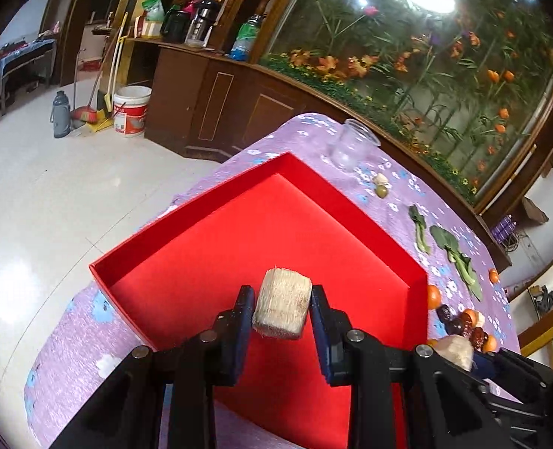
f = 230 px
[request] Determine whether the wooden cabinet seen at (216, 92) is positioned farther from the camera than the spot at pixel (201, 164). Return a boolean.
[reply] false
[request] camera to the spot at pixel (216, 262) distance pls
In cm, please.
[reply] Depth: 16.4cm.
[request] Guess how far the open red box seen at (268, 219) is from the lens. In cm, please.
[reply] Maybe 21.9cm.
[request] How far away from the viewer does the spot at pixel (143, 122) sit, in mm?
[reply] That's 1394mm.
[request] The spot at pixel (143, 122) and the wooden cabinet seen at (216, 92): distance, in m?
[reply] That's roughly 0.660m.
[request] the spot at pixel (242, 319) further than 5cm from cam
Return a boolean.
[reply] true
